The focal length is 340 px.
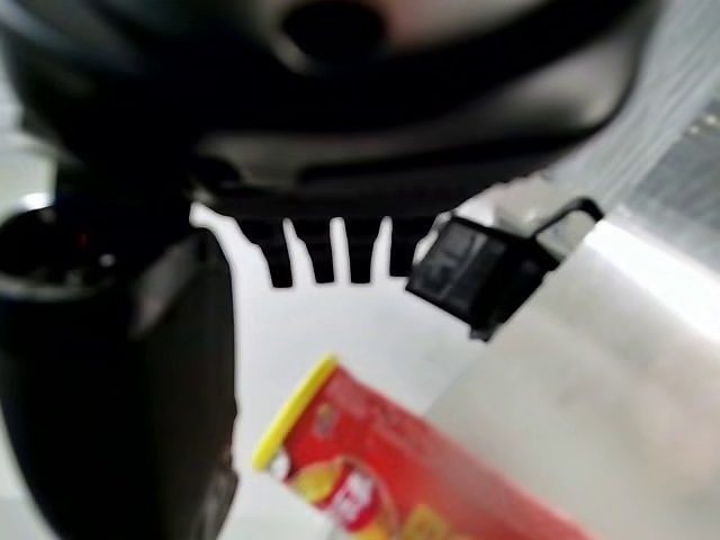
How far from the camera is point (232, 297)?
100 millimetres

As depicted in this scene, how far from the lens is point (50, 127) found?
5.2 centimetres

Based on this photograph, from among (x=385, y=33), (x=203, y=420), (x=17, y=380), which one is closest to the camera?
(x=385, y=33)

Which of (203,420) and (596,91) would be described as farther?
(203,420)

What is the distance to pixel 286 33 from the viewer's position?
0.041 metres

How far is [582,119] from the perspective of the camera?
5.3cm

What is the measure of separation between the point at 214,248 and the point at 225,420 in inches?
2.00

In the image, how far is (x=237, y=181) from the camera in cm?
6.3

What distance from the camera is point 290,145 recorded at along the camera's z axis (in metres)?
0.054

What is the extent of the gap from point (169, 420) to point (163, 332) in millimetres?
23

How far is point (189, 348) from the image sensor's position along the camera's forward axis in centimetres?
8.2

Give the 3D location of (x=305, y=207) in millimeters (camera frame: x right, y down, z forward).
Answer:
(-11, -16, 74)

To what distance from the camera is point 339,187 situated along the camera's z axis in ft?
0.211

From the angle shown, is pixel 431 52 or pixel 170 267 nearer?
pixel 431 52

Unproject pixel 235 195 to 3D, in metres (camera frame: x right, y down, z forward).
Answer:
(-0.024, -0.017, 0.068)

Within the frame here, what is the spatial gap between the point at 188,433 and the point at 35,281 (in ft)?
0.158
